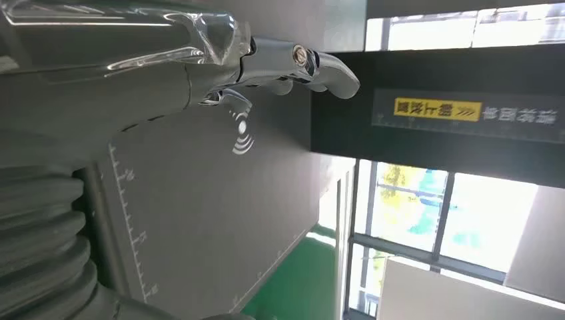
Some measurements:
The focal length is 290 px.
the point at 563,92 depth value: 29.5 centimetres.
